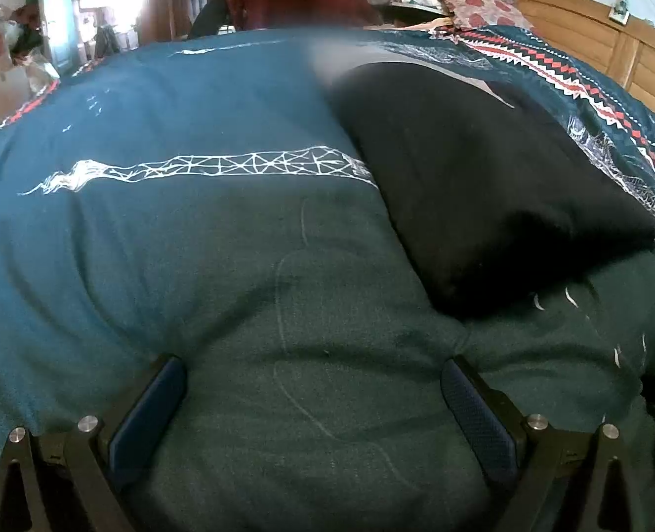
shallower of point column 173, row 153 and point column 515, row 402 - Point column 515, row 402
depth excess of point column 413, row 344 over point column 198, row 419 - 2 centimeters
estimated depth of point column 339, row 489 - 7 centimeters
